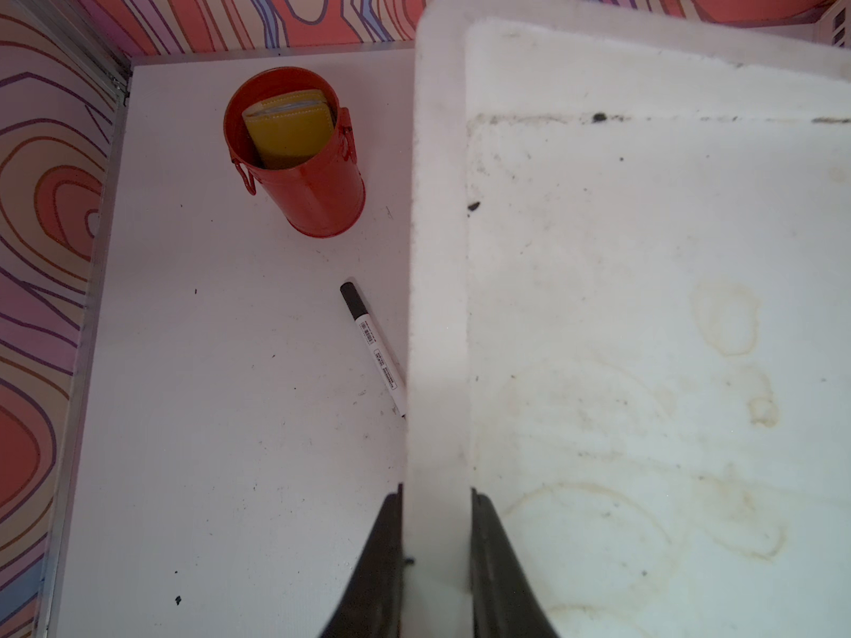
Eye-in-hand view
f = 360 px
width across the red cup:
9.7 cm
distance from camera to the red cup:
31.4 cm
